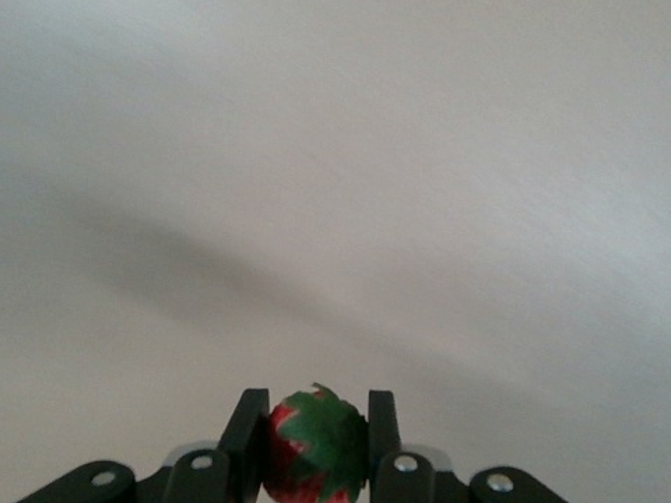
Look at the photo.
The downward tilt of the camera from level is 80 degrees.
